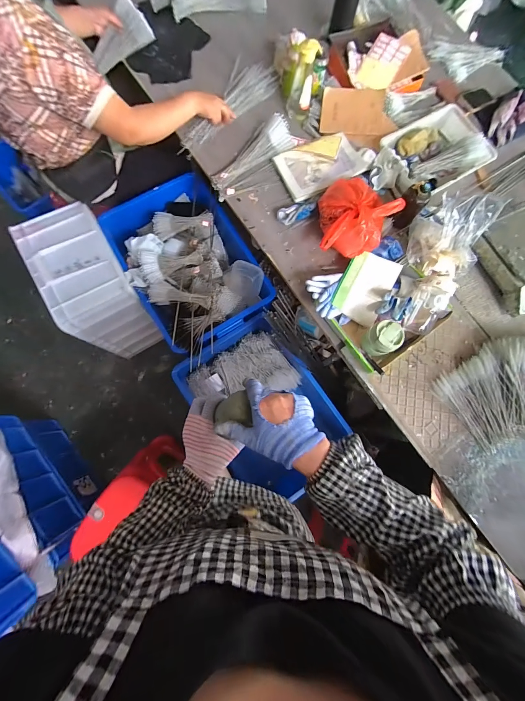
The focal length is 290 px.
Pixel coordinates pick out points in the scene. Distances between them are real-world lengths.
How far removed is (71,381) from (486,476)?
5.308ft

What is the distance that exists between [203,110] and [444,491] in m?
1.284

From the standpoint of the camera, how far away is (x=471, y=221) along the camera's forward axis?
70.4 cm

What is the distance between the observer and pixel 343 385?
1220 mm

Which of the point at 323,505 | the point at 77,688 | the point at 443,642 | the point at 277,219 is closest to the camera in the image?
the point at 77,688

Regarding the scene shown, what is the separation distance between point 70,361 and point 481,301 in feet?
5.409

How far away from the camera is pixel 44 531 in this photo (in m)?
0.863

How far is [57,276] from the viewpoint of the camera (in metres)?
0.881

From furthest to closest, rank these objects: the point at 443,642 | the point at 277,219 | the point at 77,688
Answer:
the point at 277,219
the point at 443,642
the point at 77,688

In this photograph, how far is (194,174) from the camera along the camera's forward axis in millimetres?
1018

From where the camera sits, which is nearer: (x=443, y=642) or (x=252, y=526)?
(x=443, y=642)

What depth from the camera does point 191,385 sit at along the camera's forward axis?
1.068m

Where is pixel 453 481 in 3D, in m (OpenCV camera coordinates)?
(0.499, 0.342, 0.752)

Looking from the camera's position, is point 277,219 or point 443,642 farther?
point 277,219

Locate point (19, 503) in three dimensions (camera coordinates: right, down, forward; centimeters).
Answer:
(-71.6, 44.9, 84.6)

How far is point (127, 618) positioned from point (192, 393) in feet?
2.789

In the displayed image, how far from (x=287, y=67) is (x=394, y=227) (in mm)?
600

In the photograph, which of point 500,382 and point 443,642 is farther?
point 500,382

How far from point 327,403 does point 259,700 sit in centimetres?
86.0

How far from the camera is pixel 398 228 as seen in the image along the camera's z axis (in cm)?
88.2

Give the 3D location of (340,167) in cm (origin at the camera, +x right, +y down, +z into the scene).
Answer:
(23.7, -55.4, 87.0)

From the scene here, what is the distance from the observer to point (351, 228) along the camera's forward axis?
2.491ft

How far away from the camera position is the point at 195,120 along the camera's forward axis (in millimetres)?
896
